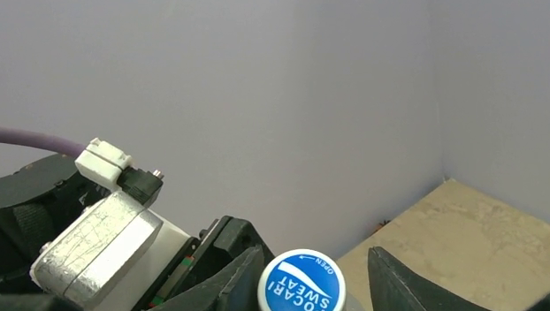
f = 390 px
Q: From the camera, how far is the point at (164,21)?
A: 0.563 m
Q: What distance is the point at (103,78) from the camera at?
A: 0.553 m
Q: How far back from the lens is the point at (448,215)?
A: 0.816 m
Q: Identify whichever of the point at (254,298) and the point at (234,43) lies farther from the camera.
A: the point at (234,43)
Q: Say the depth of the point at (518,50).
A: 0.622 m
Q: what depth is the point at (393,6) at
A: 0.712 m
